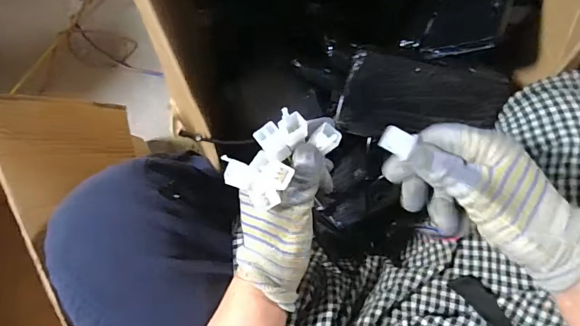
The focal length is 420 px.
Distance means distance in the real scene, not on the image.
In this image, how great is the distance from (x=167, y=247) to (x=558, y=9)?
553 mm

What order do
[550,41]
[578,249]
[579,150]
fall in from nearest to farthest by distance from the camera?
[578,249] < [579,150] < [550,41]

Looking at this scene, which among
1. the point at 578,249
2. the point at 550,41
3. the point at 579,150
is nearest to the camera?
the point at 578,249

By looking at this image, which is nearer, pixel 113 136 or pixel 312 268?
pixel 312 268

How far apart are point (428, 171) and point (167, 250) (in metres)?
0.227

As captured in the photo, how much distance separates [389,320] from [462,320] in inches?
2.51

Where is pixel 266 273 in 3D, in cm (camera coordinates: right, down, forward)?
(-1.9, 8.6, 32.7)

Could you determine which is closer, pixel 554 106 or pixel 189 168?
pixel 554 106

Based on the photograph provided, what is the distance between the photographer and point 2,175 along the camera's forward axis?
15.52 inches

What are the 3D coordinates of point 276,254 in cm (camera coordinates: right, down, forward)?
(-1.1, 7.1, 32.4)

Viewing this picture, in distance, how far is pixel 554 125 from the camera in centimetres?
37.7

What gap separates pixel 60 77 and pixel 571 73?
83.1 centimetres

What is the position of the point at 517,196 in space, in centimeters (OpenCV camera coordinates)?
(14.4, 2.1, 26.6)

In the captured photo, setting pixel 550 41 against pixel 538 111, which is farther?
pixel 550 41

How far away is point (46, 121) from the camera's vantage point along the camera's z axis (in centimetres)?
46.4

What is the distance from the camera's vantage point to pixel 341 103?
442 millimetres

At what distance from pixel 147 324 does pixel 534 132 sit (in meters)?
0.383

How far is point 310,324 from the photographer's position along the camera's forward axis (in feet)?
1.221

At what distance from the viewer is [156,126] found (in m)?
0.796

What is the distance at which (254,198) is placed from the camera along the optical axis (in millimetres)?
323

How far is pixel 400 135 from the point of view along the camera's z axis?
0.988 ft

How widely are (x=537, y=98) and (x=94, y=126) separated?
50.1cm

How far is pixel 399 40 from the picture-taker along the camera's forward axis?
57.8 cm
